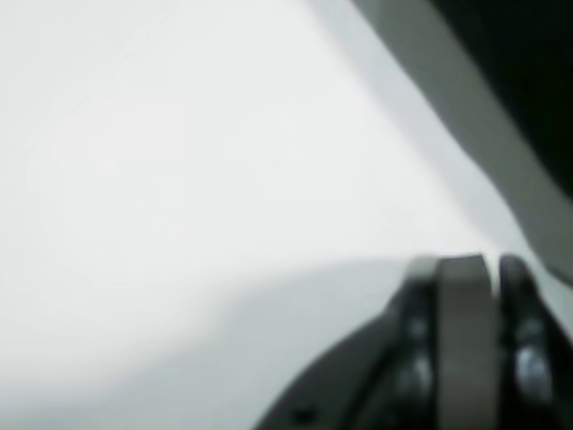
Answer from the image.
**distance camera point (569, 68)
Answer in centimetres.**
12 cm

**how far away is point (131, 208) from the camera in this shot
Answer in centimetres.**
13 cm

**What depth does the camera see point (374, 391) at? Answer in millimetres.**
88 mm

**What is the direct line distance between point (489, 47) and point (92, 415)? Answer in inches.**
3 in

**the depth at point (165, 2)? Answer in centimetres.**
13 cm

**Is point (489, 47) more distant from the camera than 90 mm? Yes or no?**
yes

